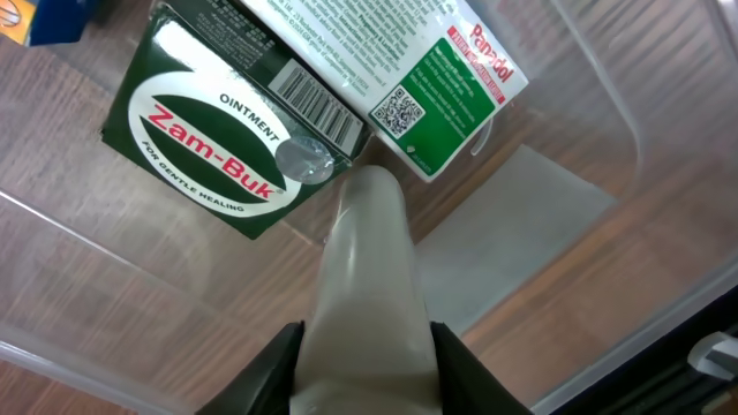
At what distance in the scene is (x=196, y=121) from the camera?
0.369ft

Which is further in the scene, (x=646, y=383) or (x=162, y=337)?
(x=646, y=383)

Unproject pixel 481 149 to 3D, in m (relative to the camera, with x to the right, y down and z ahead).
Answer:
(0.050, -0.027, 0.170)

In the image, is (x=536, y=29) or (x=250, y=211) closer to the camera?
(x=250, y=211)

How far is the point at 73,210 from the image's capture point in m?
0.164

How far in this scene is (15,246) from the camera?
0.552ft

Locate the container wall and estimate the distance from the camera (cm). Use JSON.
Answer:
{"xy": [600, 104], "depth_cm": 16.6}

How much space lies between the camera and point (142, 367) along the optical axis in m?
0.206

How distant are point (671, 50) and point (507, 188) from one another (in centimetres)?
8.8

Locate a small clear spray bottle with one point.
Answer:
(363,288)

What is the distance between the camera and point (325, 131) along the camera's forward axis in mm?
119

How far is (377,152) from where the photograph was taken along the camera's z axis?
16.4 centimetres

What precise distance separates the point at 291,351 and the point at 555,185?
154mm

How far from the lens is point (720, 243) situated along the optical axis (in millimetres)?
209

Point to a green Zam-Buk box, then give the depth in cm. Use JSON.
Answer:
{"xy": [208, 150], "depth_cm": 11.7}

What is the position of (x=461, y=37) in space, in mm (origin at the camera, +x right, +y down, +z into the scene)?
(29, -55, 121)

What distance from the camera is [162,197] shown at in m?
0.165

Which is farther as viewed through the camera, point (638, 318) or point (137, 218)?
point (638, 318)

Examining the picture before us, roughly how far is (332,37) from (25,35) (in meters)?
0.090

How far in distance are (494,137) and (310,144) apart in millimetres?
90
